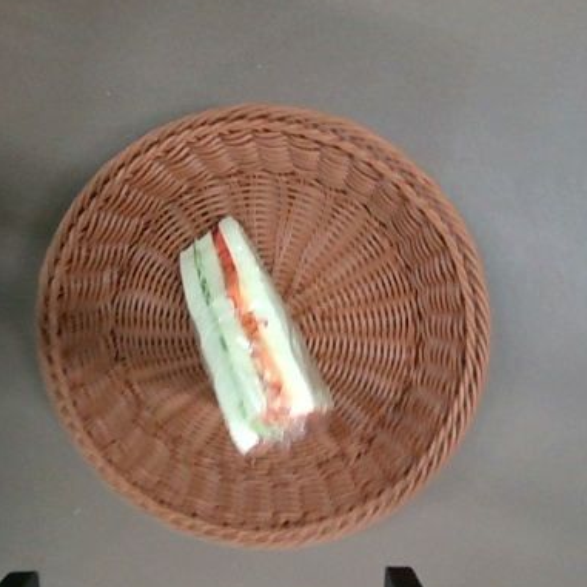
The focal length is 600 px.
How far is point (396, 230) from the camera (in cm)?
40.7
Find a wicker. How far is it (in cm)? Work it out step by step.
Position in the image: (365, 248)
Edge pixels: (39, 325), (487, 325)
Apparent span = 487 - 39 = 448 px
True span ≈ 29.1 cm
Depth = focal length × true span / apparent span = 600 × 29.1 / 448 = 39.0 cm
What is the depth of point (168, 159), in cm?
37.2
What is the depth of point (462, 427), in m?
0.40
